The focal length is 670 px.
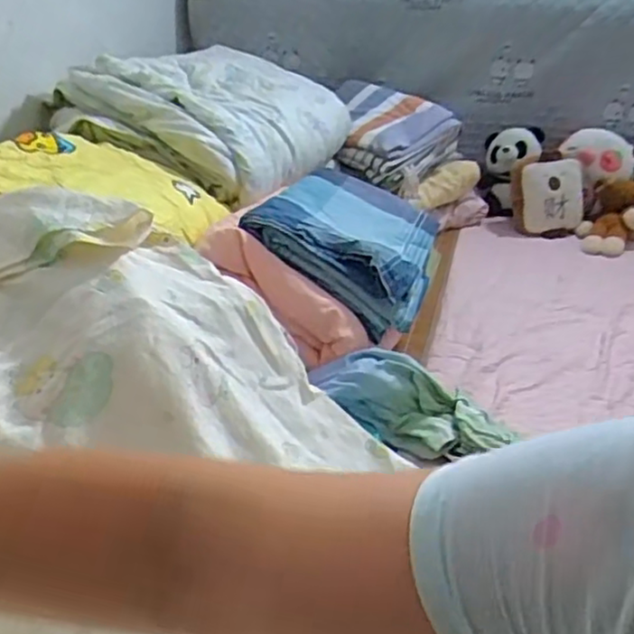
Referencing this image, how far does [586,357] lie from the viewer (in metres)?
1.198

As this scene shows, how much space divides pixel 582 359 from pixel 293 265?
573mm

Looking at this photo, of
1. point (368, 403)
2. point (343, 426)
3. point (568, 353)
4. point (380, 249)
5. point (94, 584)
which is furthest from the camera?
point (568, 353)

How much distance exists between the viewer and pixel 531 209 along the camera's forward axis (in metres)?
1.703

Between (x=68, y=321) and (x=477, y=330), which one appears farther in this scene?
(x=477, y=330)

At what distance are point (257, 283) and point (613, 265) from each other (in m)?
0.996

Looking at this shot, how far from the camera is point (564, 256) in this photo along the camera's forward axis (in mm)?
1620

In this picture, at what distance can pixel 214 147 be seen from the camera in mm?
1162

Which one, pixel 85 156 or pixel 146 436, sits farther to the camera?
pixel 85 156

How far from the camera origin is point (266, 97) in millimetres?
1353

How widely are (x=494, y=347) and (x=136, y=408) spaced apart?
2.768 ft

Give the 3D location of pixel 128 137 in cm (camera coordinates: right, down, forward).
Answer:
(-32.8, -31.2, 116.2)

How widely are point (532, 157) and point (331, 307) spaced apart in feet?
3.694

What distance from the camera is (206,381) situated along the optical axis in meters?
0.572

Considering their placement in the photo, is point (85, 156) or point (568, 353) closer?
point (85, 156)

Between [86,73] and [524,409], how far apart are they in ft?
3.229

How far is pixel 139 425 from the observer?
1.737 ft

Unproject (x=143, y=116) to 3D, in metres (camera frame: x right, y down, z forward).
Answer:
(-0.308, -0.354, 1.184)

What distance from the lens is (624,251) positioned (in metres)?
1.641

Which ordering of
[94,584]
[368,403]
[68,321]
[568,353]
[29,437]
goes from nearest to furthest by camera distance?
1. [94,584]
2. [29,437]
3. [68,321]
4. [368,403]
5. [568,353]

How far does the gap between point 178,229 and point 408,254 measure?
39.2cm

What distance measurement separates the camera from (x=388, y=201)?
1283 millimetres

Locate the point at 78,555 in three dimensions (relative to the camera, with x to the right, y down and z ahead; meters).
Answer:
(-0.108, 0.108, 0.302)
